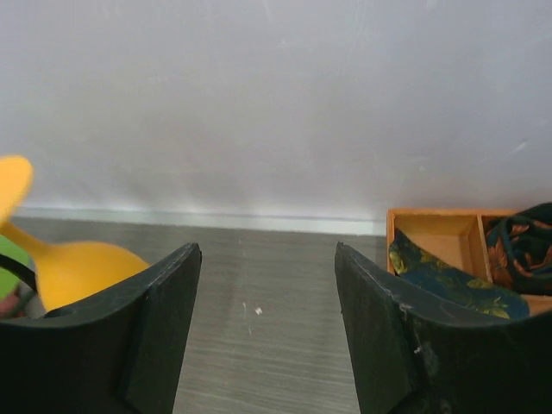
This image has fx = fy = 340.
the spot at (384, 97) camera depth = 273 mm
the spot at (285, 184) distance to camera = 400 mm
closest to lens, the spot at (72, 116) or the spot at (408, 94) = The spot at (408, 94)
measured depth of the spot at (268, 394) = 338 mm
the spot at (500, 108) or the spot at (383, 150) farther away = The spot at (383, 150)
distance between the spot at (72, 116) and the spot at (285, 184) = 250 mm
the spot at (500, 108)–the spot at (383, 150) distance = 98 mm
